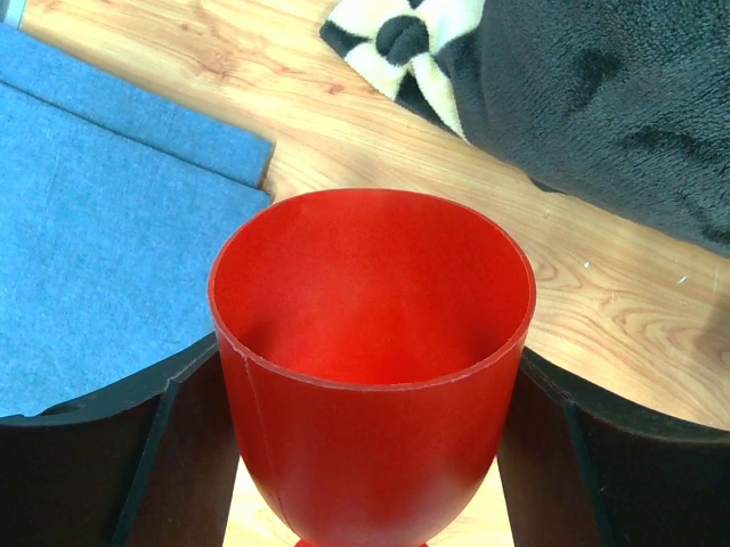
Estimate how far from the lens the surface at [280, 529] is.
11.5 inches.

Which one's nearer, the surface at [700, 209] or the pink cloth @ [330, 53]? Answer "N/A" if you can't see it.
N/A

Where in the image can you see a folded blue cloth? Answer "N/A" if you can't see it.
[104, 228]

